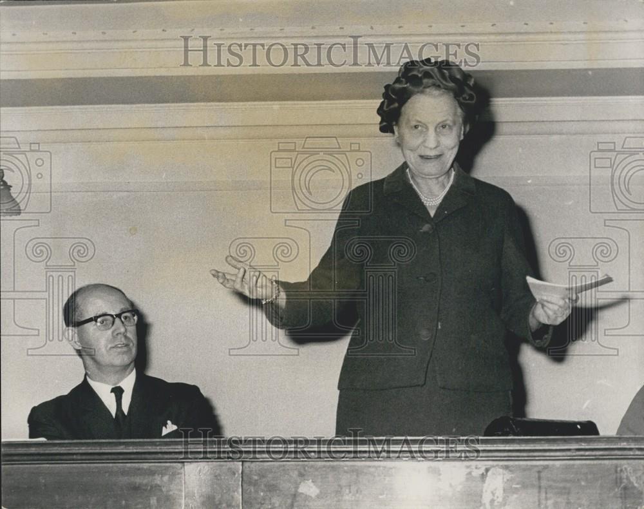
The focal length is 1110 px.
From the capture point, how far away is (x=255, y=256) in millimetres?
4945

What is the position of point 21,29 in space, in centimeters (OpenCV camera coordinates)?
(-131, -98, 482)

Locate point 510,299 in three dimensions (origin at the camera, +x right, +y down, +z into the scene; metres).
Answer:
(0.80, 0.19, 4.69)

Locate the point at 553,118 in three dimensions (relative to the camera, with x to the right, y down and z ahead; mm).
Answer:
(1047, -616, 5012)

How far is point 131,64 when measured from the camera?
484 cm

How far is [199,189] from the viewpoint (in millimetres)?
5059

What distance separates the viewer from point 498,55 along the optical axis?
15.6 feet

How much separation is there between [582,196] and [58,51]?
2416mm

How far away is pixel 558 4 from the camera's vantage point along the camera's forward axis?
15.3 feet

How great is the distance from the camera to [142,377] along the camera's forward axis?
15.9 feet

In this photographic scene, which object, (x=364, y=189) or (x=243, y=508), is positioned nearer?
(x=243, y=508)

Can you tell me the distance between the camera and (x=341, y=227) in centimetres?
488

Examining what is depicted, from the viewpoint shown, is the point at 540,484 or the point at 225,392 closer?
the point at 540,484

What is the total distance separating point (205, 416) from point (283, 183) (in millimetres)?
1094

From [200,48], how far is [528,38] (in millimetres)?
1410

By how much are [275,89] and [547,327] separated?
5.17 ft

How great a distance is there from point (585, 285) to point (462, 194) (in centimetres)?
68

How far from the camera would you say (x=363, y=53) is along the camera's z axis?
477cm

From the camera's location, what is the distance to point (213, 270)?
4.77 metres

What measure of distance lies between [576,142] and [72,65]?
227 cm

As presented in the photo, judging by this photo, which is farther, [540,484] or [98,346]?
[98,346]
